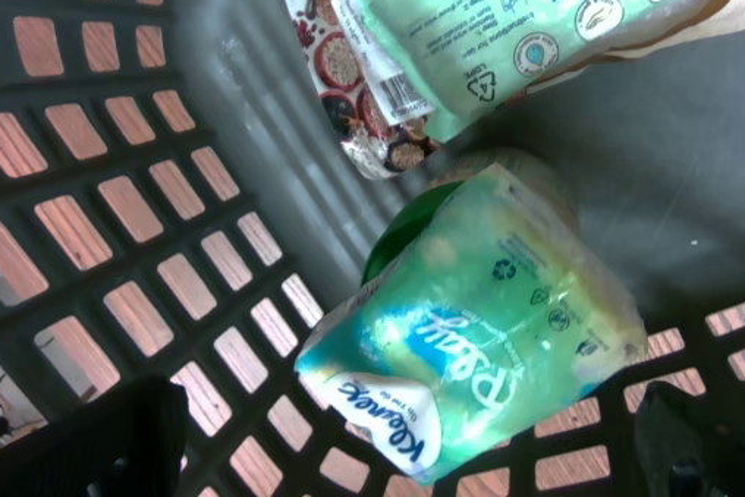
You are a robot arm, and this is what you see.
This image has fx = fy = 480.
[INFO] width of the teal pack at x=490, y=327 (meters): 0.049
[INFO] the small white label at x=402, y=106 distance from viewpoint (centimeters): 17.8
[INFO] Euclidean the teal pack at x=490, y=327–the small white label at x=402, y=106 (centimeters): 10.2
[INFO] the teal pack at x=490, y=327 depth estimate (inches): 4.1
